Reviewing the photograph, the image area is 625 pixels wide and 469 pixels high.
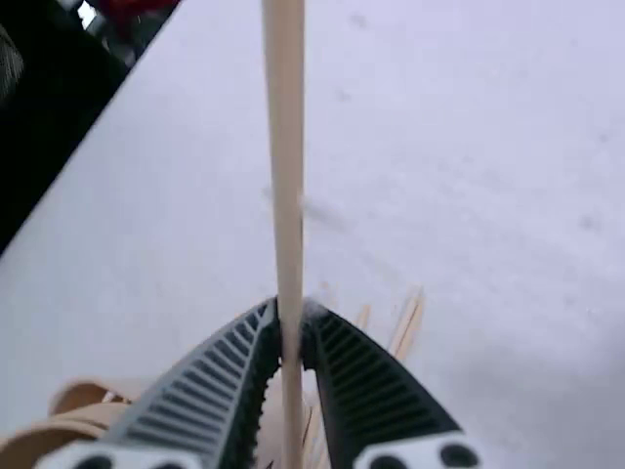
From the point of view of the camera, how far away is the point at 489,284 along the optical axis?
0.304m

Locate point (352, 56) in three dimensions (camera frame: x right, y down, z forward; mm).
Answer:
(39, -135, 347)

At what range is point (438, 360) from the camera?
301 mm

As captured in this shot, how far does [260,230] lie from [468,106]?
177 mm

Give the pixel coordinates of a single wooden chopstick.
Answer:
[284, 147]

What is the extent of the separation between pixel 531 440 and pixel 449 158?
7.55 inches

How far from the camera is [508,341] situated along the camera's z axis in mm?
295

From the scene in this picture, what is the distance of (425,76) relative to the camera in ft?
1.091

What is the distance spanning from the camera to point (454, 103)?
0.325m

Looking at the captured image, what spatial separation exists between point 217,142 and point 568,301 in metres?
0.279

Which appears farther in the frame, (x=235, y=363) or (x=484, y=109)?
(x=484, y=109)

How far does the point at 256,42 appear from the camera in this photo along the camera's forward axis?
0.365 metres

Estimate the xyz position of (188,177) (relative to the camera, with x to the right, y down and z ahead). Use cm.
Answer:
(-9.2, -4.2, 36.0)

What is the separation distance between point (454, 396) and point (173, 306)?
21.3 cm

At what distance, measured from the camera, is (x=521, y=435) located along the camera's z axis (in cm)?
28.3

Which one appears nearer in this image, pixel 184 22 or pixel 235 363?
pixel 235 363

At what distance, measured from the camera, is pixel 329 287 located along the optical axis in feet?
1.056
